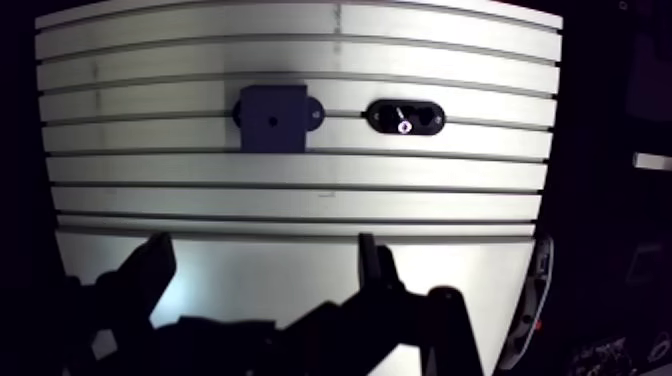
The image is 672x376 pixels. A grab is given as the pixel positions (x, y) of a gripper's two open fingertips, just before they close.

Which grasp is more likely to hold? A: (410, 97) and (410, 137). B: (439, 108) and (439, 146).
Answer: A

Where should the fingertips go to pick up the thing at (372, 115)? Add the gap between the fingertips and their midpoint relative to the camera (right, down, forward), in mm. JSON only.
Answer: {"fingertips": [[401, 95], [413, 140]], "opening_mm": 60, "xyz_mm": [95, -101, 470]}

